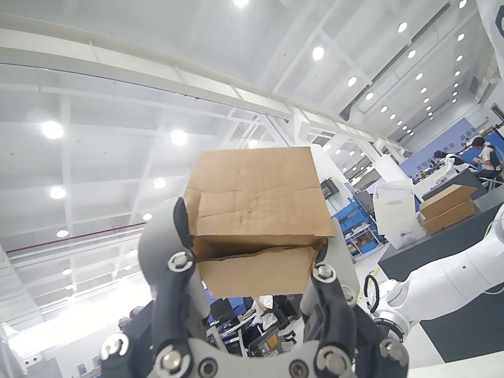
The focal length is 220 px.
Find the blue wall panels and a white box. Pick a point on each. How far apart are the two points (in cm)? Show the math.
Blue wall panels: at (464, 135), depth ≈ 588.3 cm
White box: at (397, 219), depth ≈ 115.8 cm
Offset across the image ≈ 598.8 cm
Depth offset = 588.3 - 115.8 = 472.5 cm
Total distance = √(offset across the image² + depth offset²) = √(598.8² + 472.5²) = 762.8 cm
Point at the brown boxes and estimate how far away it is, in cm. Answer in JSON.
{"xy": [448, 206], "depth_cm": 98.6}
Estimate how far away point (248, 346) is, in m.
3.001
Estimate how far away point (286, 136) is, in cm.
732.4
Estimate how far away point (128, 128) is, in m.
5.118
